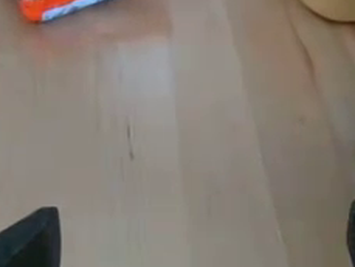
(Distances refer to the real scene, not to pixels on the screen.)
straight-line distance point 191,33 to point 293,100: 8.3 centimeters
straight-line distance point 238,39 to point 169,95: 7.9 centimeters
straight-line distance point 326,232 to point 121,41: 17.3 centimeters
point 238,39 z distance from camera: 35.1 centimeters
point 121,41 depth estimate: 33.0 centimeters
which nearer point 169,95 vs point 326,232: point 326,232
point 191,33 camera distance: 34.7 centimeters
